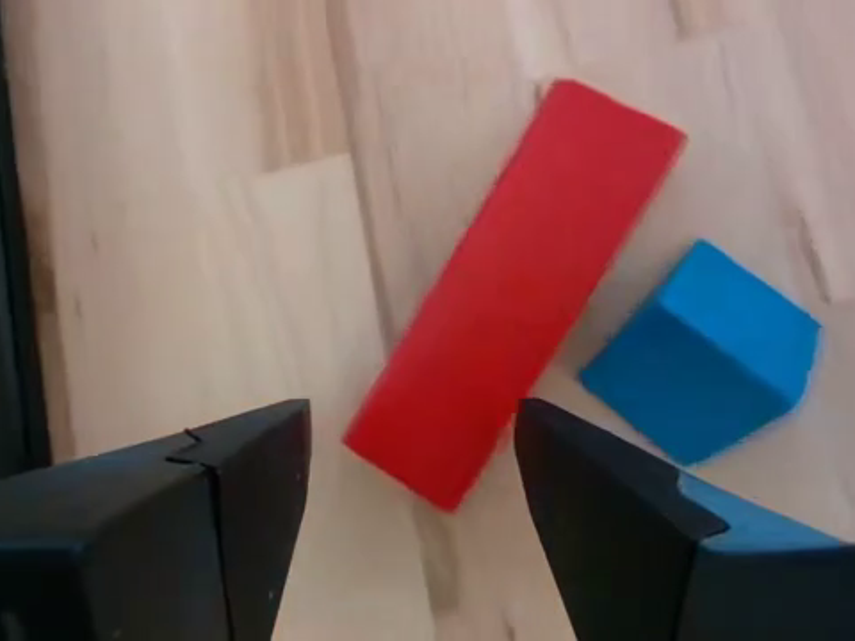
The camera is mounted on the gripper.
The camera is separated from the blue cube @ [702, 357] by 0.105 meters.
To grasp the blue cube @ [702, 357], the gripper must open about 0.032 meters.
